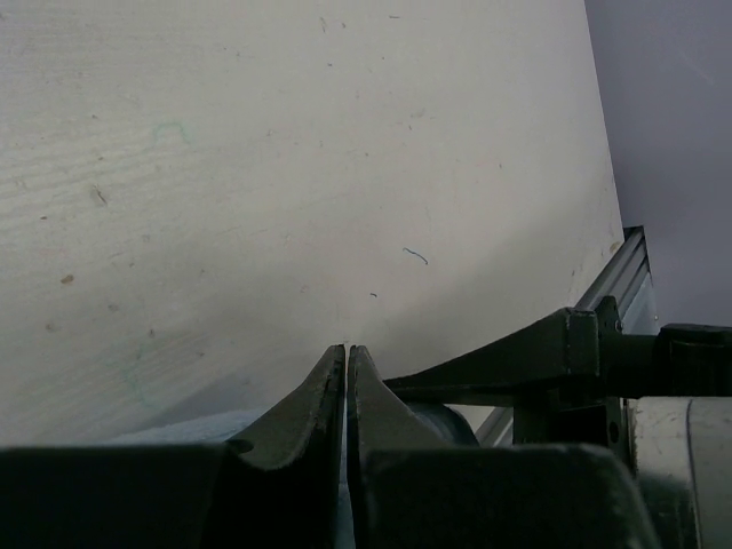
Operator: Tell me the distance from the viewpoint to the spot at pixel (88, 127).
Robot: 147 millimeters or so.
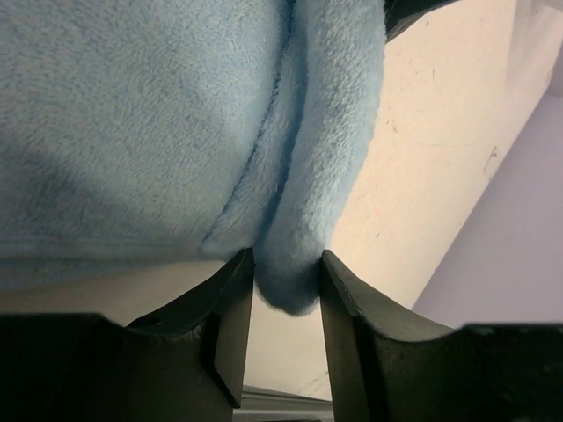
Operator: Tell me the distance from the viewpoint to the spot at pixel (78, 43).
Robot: 88 millimeters or so.
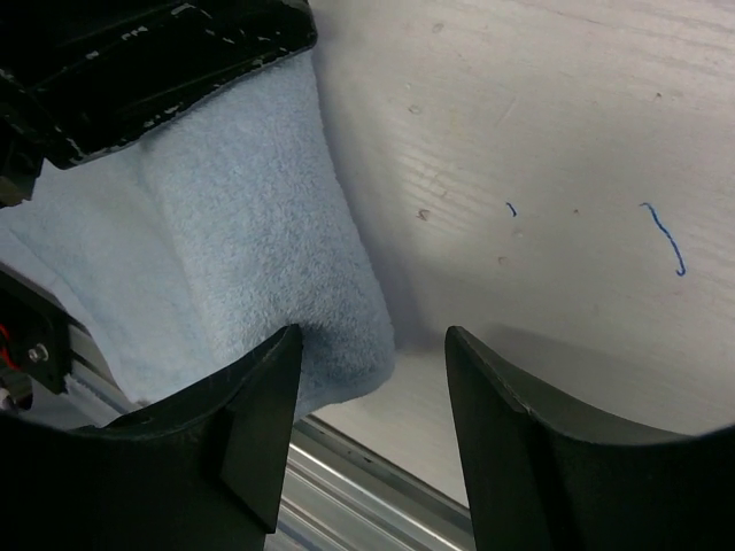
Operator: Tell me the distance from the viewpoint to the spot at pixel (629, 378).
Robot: 144 millimeters or so.
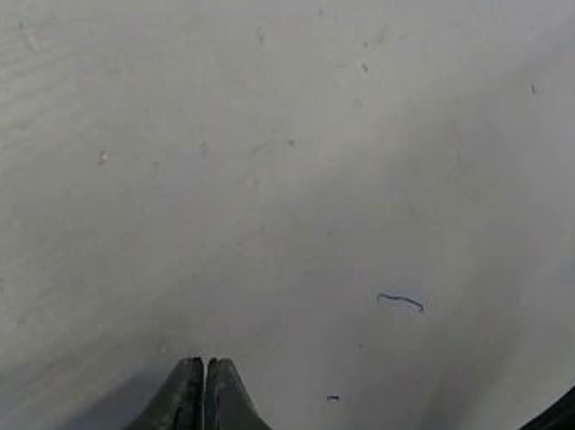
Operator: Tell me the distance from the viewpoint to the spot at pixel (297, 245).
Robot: 192 millimeters or so.
